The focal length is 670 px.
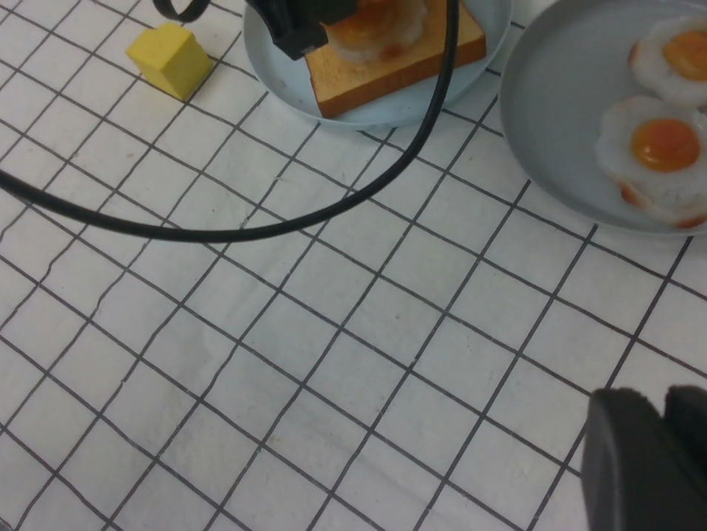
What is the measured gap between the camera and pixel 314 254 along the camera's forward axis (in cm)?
42.2

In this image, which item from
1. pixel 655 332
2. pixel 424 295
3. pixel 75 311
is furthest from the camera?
pixel 75 311

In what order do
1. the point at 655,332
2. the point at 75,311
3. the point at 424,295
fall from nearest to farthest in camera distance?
the point at 655,332 → the point at 424,295 → the point at 75,311

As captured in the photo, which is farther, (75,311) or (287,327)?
(75,311)

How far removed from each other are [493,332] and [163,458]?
0.204 m

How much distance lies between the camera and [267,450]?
1.248 feet

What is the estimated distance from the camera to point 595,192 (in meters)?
0.396

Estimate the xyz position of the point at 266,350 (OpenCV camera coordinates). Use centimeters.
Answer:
(-5.2, 5.1, 40.3)

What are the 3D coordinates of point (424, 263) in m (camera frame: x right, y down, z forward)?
(0.043, -0.001, 0.405)

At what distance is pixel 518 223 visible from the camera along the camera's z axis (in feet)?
1.321

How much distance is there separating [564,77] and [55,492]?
1.321 feet

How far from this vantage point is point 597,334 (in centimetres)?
36.8

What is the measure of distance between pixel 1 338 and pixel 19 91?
19.8 cm

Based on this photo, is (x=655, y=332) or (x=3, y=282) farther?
(x=3, y=282)

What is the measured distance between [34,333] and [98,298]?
0.046 meters

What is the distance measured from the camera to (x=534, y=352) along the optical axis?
14.60 inches

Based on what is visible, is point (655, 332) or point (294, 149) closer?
point (655, 332)

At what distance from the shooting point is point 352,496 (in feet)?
1.185

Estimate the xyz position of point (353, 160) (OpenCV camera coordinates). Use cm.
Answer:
(0.0, -6.9, 44.3)

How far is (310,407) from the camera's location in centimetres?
38.5

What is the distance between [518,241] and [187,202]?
220 millimetres

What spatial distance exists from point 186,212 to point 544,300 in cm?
24.0

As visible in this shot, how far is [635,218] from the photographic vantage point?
38.3cm
